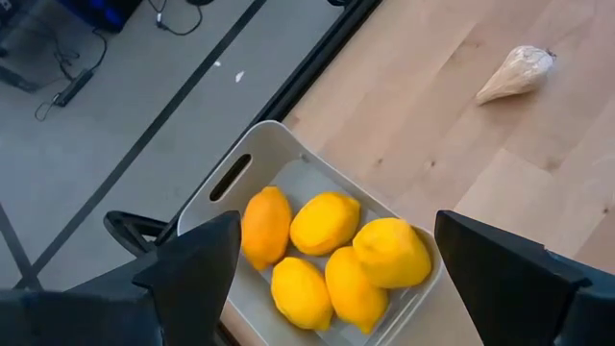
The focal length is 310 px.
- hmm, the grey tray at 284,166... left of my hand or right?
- Hmm, left.
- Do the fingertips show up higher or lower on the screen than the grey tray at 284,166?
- In the image, the fingertips appear lower than the grey tray at 284,166.
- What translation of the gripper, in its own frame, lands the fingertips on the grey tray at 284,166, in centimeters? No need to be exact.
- It's 4 centimeters to the left, 5 centimeters down and 23 centimeters forward in the gripper's frame.
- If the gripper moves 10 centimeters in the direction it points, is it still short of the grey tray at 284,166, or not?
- Yes.
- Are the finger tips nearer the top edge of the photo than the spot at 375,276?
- Yes.
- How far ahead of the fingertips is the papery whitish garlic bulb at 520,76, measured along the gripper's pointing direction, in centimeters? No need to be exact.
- About 19 centimeters, forward only.
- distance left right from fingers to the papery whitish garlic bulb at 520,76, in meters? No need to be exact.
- 0.18 meters to the right, roughly.
